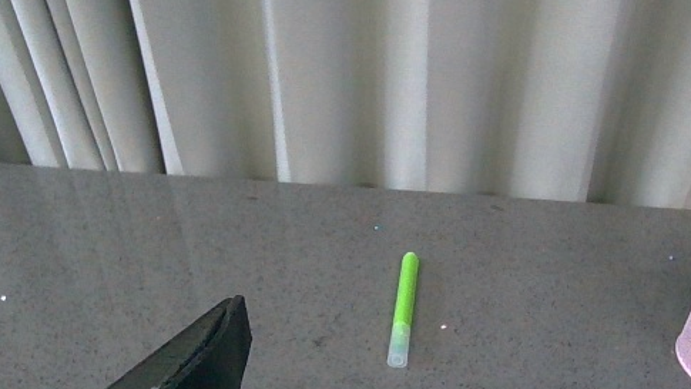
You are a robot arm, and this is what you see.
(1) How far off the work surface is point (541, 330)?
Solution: Its height is 0.0 inches.
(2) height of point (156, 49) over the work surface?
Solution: Its height is 6.4 inches.
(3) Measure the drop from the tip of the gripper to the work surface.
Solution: I'd estimate 10.6 inches.
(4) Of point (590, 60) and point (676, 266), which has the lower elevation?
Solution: Point (676, 266) is lower.
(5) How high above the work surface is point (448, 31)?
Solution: It's 7.7 inches up.
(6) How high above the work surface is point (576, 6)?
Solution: It's 8.9 inches up.
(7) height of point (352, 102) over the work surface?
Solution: Its height is 3.9 inches.
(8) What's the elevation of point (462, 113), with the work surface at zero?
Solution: It's 4.0 inches up.
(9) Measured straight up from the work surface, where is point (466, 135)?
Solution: It's 3.0 inches up.
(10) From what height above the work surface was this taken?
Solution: The camera is at 13.3 inches.
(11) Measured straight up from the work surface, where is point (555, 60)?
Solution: Its height is 6.7 inches.
